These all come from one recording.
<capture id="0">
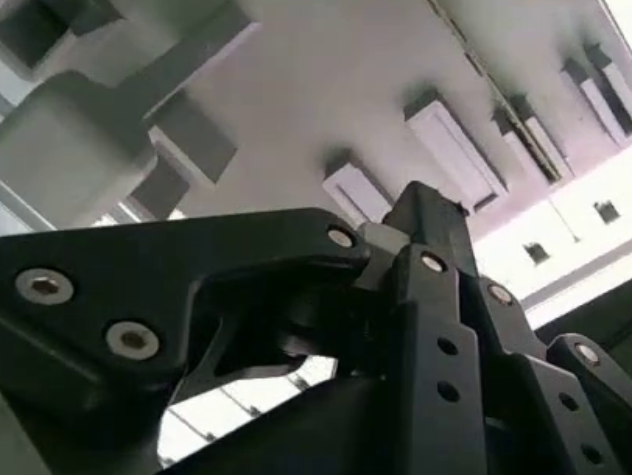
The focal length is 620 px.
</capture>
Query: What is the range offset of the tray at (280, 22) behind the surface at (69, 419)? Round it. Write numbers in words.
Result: nineteen centimetres
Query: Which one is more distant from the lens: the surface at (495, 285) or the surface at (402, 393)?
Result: the surface at (495, 285)
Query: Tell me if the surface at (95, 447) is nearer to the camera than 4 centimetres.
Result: no
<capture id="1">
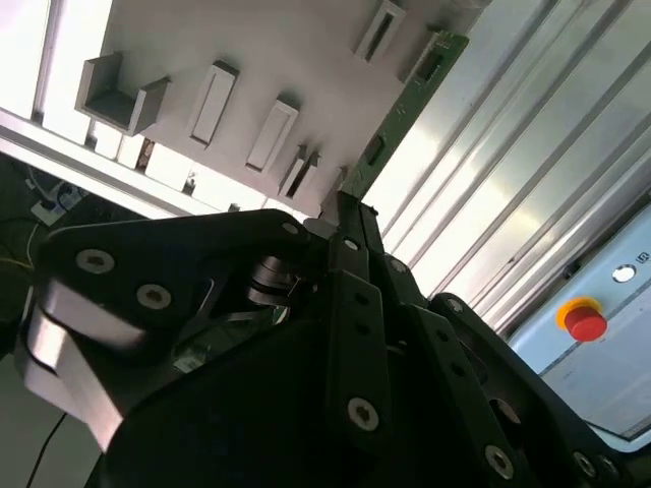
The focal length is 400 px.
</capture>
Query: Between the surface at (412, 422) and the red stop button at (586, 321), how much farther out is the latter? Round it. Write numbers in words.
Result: twenty-five centimetres
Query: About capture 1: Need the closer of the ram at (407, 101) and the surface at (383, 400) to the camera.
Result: the surface at (383, 400)
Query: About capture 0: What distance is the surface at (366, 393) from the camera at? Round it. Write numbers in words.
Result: nine centimetres
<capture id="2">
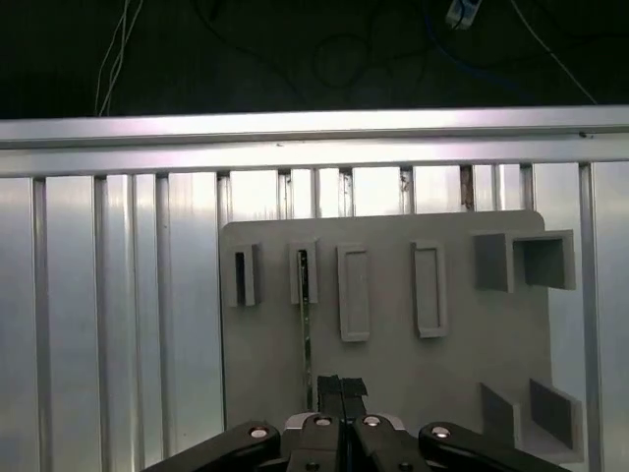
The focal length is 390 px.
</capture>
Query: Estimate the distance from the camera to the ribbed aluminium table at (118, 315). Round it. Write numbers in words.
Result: twenty-five centimetres
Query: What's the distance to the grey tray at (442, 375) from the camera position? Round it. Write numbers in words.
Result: twenty-four centimetres
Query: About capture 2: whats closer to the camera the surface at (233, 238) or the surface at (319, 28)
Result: the surface at (233, 238)
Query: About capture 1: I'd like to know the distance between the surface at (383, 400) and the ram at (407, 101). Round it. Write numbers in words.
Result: fourteen centimetres
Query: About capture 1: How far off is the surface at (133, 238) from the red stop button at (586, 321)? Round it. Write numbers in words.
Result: thirty-six centimetres
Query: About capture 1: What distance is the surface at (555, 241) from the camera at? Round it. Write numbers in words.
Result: thirty-five centimetres
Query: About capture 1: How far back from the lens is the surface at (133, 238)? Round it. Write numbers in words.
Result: eight centimetres
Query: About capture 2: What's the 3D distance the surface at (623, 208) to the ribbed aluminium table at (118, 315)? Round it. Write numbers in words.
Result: thirty-four centimetres
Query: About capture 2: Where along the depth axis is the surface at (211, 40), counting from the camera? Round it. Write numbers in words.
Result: one hundred nine centimetres
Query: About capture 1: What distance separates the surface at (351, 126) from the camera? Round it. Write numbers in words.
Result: twenty-nine centimetres
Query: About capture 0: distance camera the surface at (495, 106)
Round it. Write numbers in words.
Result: twenty-six centimetres
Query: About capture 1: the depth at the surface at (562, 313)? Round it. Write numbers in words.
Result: thirty-five centimetres
